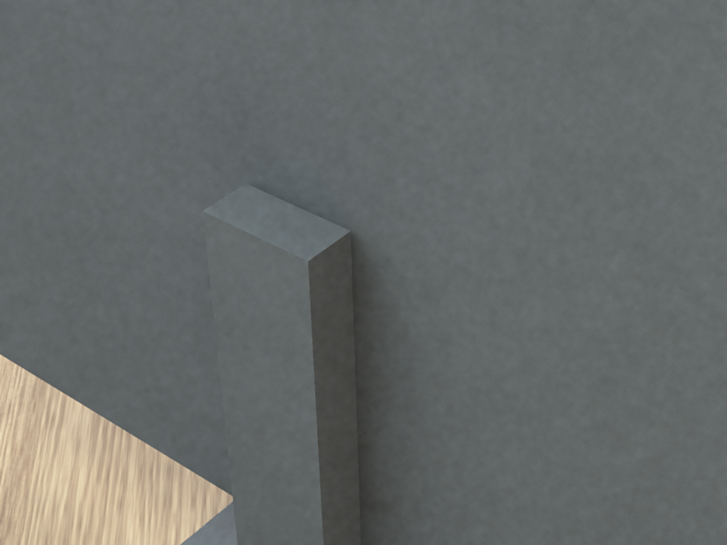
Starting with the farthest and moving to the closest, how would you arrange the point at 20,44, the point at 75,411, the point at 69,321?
the point at 75,411
the point at 69,321
the point at 20,44

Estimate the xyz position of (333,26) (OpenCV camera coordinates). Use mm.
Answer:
(-11, -87, 515)

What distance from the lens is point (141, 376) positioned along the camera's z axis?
28.49 inches

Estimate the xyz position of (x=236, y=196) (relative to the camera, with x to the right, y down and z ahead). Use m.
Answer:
(-0.051, -0.030, 0.582)

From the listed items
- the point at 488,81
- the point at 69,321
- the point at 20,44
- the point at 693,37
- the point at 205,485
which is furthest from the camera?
the point at 205,485

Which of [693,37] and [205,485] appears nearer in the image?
[693,37]

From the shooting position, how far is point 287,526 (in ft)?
2.128

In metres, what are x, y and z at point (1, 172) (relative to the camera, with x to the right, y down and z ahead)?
(-0.178, -0.049, 0.716)

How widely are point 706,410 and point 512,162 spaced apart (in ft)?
0.345

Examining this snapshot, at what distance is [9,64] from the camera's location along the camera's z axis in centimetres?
66.4

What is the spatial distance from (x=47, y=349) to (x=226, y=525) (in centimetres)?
13.9

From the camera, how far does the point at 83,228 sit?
692 millimetres

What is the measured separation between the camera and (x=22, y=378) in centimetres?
92.7

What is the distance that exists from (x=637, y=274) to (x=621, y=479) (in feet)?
0.300

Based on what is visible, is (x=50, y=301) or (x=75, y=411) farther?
(x=75, y=411)

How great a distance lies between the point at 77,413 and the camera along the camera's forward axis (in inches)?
35.40

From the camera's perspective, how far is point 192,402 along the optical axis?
704 mm

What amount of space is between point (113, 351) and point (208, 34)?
0.223 m

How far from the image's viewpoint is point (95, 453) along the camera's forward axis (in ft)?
2.855

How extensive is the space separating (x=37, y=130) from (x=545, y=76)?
298 millimetres

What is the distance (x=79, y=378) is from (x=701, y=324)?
0.395 m

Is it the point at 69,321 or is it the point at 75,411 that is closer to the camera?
the point at 69,321

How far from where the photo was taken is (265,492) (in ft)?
2.121
